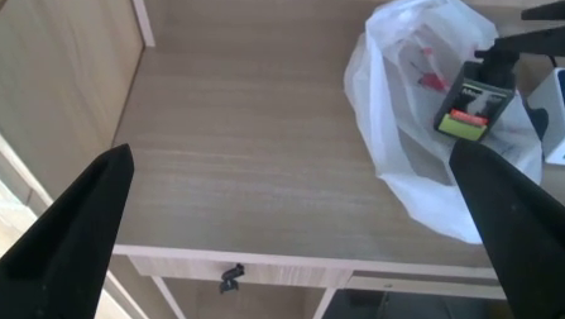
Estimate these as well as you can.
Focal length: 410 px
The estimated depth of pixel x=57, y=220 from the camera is 0.090 m.
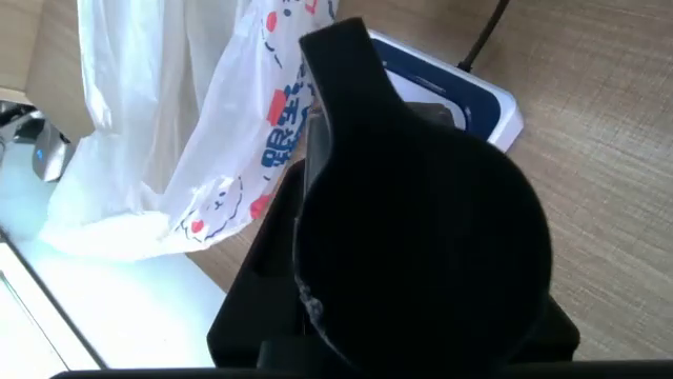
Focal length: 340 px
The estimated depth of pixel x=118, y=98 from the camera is 0.314 m.
